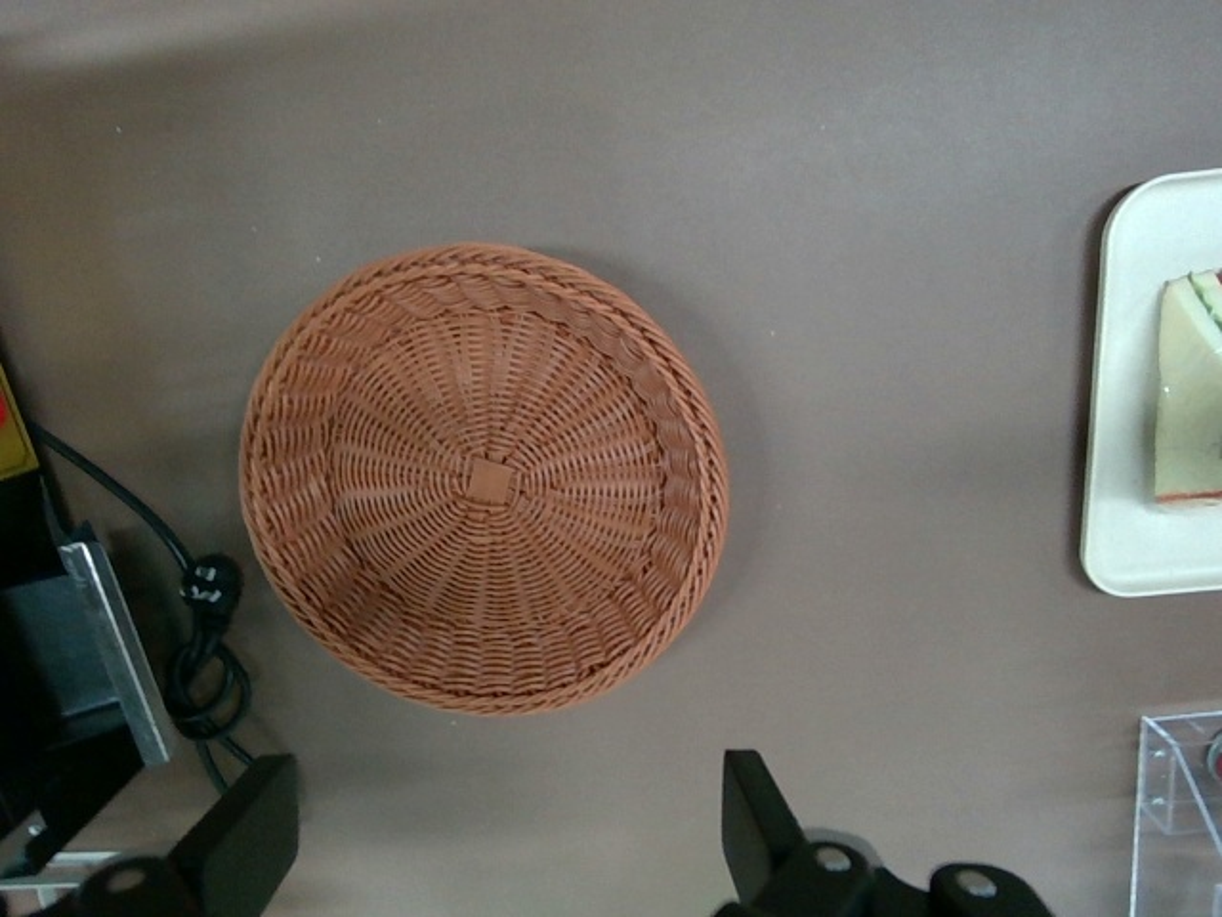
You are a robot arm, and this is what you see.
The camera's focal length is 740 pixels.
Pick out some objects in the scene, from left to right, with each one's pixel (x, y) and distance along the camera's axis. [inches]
brown wicker basket: [482, 478], 18.7 in
white rectangular plate: [1167, 228], 17.1 in
clear acrylic box: [1177, 860], 21.8 in

